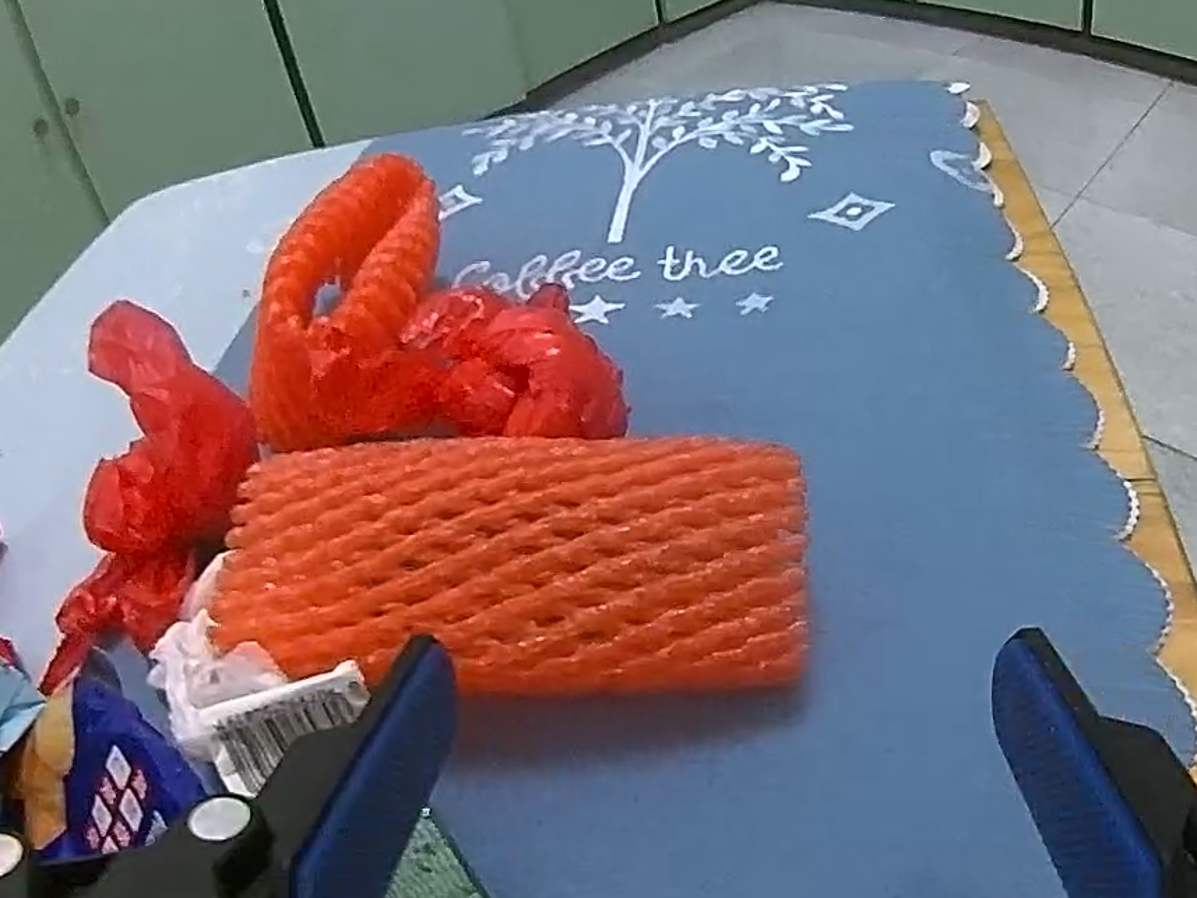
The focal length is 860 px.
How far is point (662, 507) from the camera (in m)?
0.175
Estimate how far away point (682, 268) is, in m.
0.317
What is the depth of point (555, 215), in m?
0.359
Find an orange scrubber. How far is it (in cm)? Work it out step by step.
Position in the image: (564, 569)
Edge pixels: (508, 440), (508, 693)
Size in the image = 693 − 440 = 253 px
True size ≈ 5.4 cm
Distance from the camera = focal length × true size / size in the image = 860 × 5.4 / 253 = 18.4 cm
